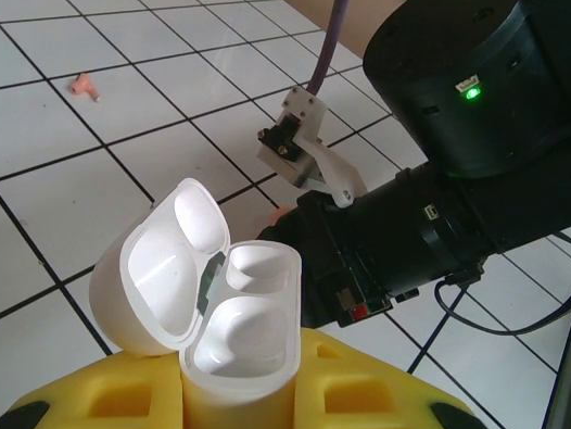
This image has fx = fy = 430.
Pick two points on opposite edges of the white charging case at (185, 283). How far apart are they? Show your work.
True size ≈ 3.8 cm
Edge pixels: (120, 237), (299, 363)
Size in the image = √((299 - 120)² + (363 - 237)²) = 219 px
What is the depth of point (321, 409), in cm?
6.3
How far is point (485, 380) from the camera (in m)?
0.344
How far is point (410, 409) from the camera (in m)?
0.061
